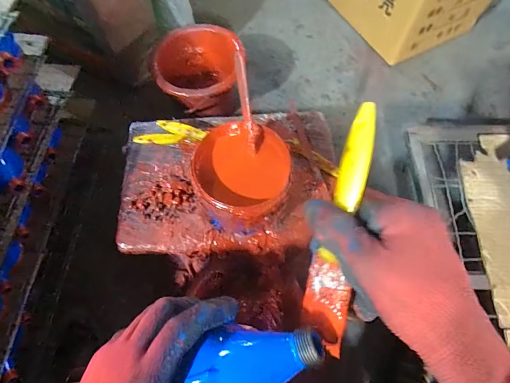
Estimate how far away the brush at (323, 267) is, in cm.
24.7
